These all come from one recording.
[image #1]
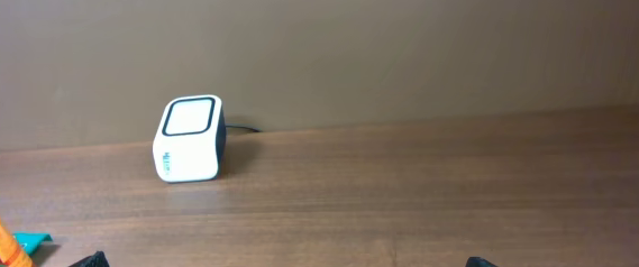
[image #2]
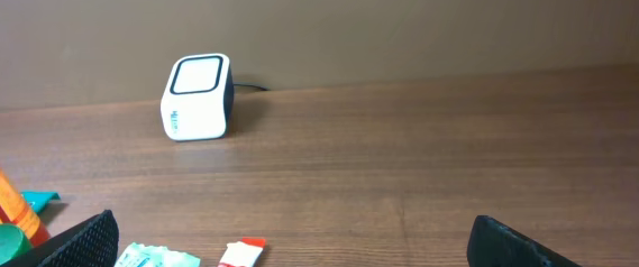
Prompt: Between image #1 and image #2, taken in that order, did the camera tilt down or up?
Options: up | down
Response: down

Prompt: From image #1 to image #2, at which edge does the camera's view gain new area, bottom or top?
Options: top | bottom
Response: bottom

